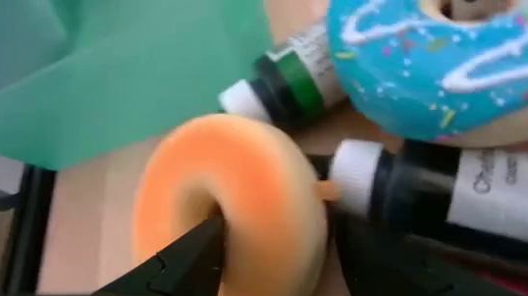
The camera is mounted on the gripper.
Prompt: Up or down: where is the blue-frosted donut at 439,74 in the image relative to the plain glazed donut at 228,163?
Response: up

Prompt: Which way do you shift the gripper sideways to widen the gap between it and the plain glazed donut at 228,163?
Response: right

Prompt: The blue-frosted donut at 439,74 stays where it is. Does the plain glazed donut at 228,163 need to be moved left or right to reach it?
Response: right

